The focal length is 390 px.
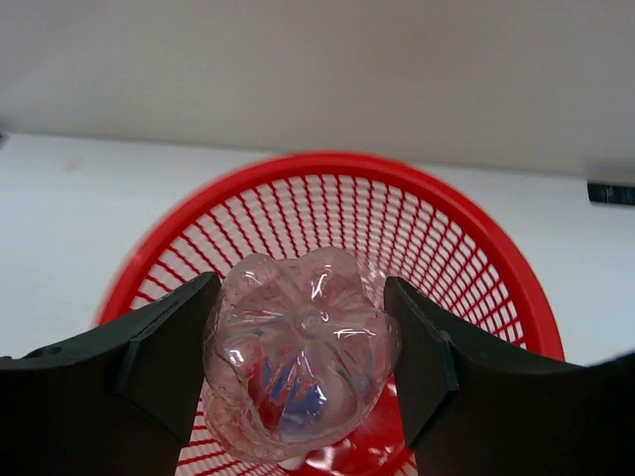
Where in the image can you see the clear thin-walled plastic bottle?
(298, 362)

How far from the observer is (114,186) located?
57.1 centimetres

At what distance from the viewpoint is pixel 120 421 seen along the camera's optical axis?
77mm

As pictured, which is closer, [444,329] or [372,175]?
[444,329]

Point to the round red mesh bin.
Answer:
(445, 248)

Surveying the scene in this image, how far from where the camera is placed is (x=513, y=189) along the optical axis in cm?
48.6

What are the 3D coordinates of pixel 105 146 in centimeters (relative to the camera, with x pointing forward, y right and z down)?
(61.1, -33.6, -15.5)

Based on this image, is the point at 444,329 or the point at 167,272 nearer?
the point at 444,329

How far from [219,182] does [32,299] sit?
15.86 inches

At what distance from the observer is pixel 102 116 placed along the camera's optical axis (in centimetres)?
56.2

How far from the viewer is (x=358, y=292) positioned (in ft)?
0.48

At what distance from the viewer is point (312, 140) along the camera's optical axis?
0.52 meters

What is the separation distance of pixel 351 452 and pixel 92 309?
1.163ft

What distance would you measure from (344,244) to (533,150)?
0.29 meters

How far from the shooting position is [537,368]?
6.5 cm

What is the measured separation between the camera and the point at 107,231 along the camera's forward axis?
0.54m

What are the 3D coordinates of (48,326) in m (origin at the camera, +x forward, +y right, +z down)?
(0.479, -0.336, 0.103)

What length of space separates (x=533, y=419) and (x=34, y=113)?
0.74 meters
